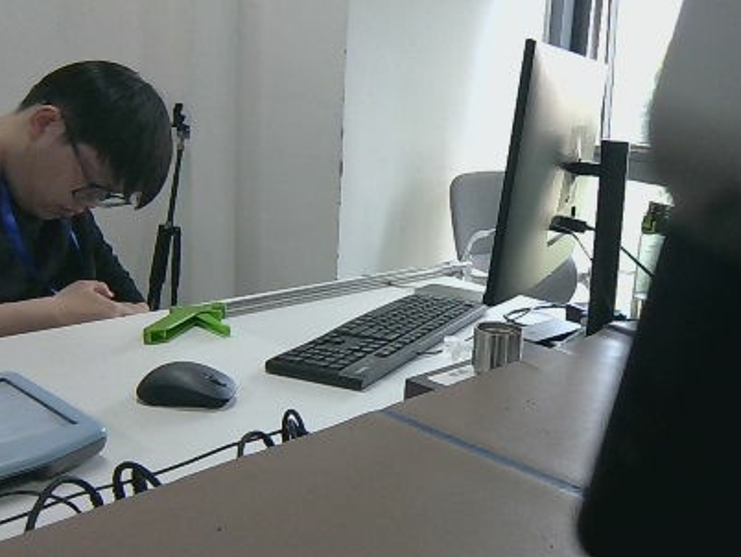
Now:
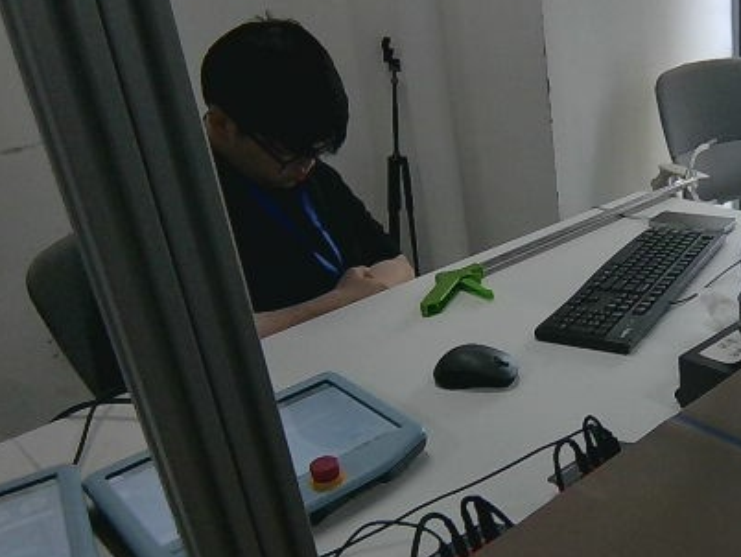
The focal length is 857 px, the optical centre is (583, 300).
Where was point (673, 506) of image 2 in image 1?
[349, 475]
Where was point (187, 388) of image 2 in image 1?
out of view
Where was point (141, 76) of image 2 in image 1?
out of view
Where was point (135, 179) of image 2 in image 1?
out of view
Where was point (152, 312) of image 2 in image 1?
out of view
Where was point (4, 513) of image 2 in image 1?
out of view
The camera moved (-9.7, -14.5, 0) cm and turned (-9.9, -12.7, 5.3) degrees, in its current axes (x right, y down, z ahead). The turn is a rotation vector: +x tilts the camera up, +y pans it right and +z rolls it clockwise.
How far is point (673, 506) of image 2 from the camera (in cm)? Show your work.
Match in image 1: (349, 475)
Lens distortion: small
With the camera's turn undone = (349, 475) rotated by (9.9, 12.7, -5.3) degrees = (557, 332)
Disparity in y = 332 - 506 = -174 px
Pixels from centre = 332 - 300 = 32 px
Depth = (focal length · move down - pixels from centre · move ahead) / disparity = (857 · (-14.5) - 32 · 0) / (-174) = (-12426.5 - 0) / (-174) = -12426.5 / (-174) = 71.4 cm
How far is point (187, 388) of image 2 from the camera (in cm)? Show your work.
Match in image 1: out of view, so can't triangulate
Depth ≈ 43.6 cm
